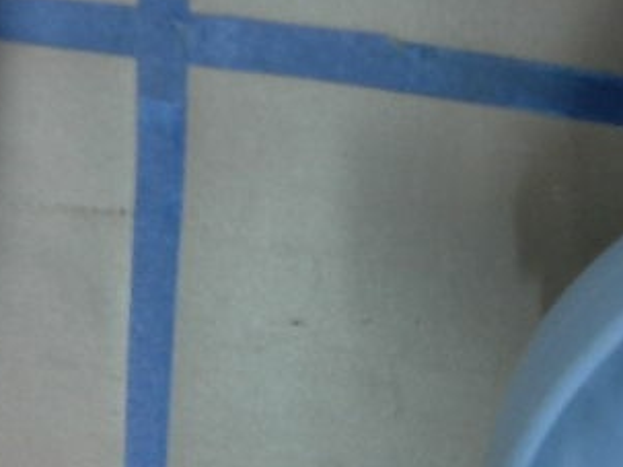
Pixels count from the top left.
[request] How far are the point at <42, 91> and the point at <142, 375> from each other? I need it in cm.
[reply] Approximately 6.6 centimeters.
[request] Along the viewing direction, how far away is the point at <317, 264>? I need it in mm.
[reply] Approximately 201 millimeters.
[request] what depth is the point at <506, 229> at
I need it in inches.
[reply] Approximately 7.5 inches.
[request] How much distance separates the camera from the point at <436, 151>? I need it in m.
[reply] Approximately 0.187 meters.
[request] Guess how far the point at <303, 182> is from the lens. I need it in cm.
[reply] Approximately 19.4 centimeters.
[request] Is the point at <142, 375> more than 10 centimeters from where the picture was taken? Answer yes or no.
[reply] Yes.
